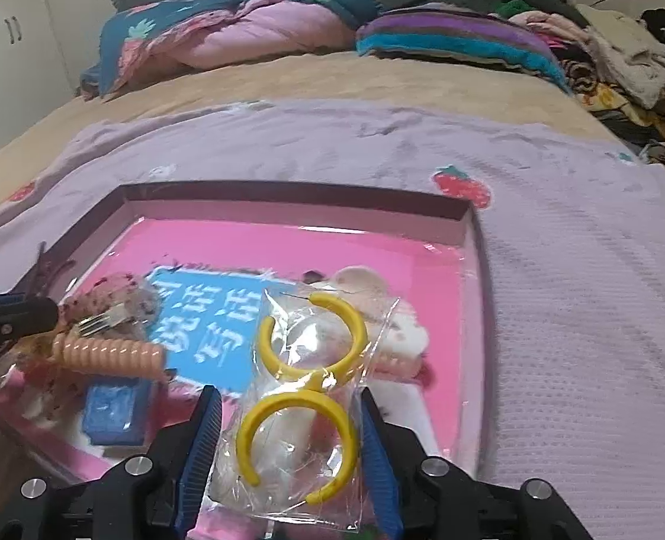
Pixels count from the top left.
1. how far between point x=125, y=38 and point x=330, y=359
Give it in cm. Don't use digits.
one hundred thirty-three centimetres
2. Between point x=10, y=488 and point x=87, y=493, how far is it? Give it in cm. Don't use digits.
fifteen centimetres
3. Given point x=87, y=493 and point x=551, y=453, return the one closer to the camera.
point x=87, y=493
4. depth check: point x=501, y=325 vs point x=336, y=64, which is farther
point x=336, y=64
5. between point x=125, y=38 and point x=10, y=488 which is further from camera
point x=125, y=38
